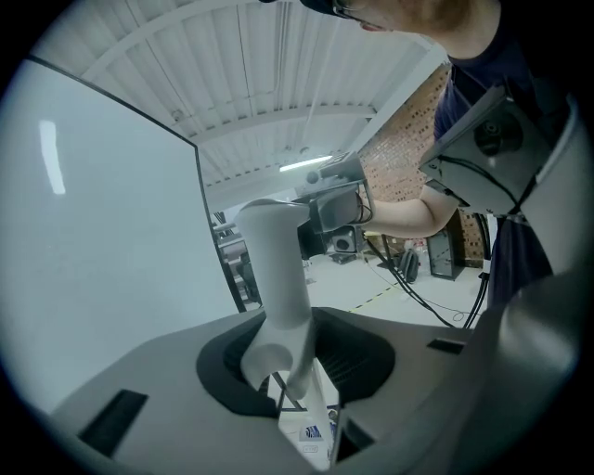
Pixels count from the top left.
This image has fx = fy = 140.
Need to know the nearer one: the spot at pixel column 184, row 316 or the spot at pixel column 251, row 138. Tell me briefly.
Should be the spot at pixel column 184, row 316.
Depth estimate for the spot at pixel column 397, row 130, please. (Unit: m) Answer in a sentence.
The depth is 1.62 m.
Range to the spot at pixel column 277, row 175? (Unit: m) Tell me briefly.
Estimated at 3.60 m.
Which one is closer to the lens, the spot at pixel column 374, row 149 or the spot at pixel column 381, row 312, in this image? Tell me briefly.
The spot at pixel column 381, row 312, I think.
